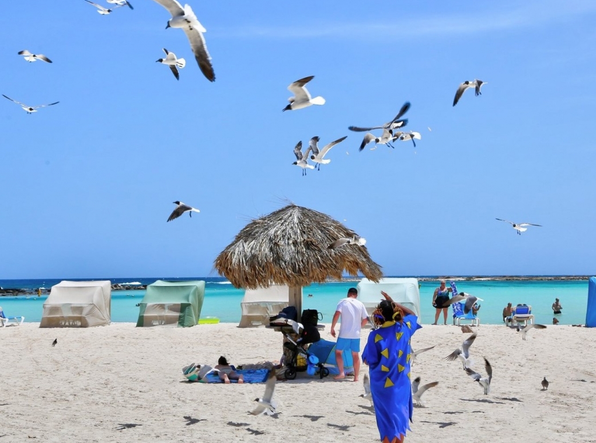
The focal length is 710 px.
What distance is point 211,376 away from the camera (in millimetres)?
11054

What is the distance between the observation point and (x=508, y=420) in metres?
7.89

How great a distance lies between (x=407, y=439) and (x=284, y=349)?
4.41m

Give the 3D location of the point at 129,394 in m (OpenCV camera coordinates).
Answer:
(-2.38, 2.43, 9.98)

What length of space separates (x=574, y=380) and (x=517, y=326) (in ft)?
11.9

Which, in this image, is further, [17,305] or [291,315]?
[17,305]

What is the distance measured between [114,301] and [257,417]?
48468 millimetres

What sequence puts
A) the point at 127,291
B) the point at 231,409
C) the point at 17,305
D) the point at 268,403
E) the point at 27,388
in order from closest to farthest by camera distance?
the point at 268,403, the point at 231,409, the point at 27,388, the point at 17,305, the point at 127,291

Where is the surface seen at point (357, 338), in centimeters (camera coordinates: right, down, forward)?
(88, 174, 1047)

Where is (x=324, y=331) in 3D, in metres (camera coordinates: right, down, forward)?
(0.70, 2.88, 18.43)

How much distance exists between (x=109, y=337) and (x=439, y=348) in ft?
27.8

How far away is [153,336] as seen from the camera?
18236 millimetres

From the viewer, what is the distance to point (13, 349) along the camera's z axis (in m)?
15.9

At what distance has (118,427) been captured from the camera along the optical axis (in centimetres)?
782

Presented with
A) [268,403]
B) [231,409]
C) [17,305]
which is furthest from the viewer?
[17,305]

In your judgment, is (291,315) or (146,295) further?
(146,295)

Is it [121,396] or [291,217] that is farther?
[291,217]

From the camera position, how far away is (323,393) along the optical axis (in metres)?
9.69

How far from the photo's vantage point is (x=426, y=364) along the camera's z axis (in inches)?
479

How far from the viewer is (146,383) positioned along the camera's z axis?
35.5 feet

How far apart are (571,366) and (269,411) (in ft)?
22.7

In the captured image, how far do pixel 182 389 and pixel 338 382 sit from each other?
90.3 inches

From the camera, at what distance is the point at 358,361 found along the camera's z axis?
10.6 meters
